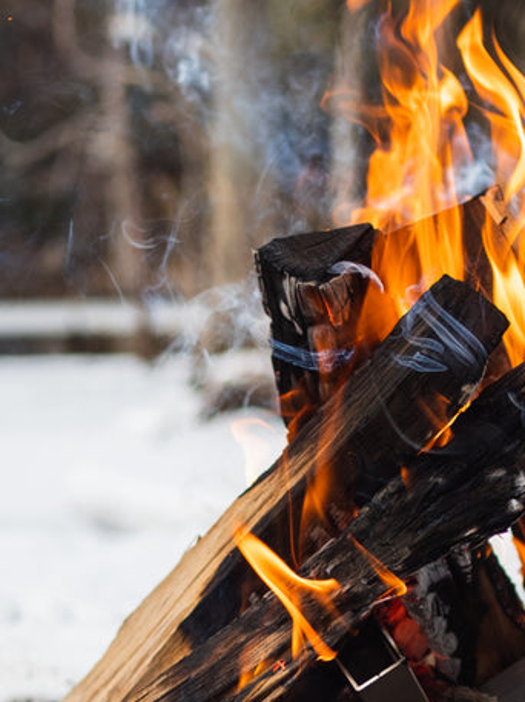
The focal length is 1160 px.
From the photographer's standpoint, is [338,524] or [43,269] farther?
[43,269]

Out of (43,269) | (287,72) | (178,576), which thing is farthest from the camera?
(43,269)

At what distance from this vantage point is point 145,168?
623 inches

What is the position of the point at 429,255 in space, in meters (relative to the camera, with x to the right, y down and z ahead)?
(0.27, -0.15, 1.88)

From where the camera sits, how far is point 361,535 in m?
1.75

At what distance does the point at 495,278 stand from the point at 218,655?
740 millimetres

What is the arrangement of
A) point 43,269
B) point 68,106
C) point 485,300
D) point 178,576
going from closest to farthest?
1. point 485,300
2. point 178,576
3. point 68,106
4. point 43,269

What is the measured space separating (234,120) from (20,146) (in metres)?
5.26

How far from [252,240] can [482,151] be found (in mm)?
6181

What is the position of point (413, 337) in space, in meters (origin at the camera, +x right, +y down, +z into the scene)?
(0.23, -0.02, 1.73)

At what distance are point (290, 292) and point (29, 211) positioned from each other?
1570 cm

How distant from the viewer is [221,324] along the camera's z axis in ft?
28.9

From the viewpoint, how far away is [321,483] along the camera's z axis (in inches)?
72.4

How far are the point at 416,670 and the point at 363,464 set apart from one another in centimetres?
38

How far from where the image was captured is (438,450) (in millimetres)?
1725

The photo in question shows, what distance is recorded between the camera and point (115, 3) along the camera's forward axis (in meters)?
12.0

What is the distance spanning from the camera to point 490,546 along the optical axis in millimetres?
1927

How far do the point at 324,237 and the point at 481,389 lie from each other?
13.3 inches

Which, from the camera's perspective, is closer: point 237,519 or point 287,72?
point 237,519

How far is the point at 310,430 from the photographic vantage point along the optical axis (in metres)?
1.88

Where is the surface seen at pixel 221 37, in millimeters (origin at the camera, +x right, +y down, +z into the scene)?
(-271, -2215, 8705)

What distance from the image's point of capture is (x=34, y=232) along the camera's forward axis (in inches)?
615

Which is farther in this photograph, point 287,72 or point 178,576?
point 287,72
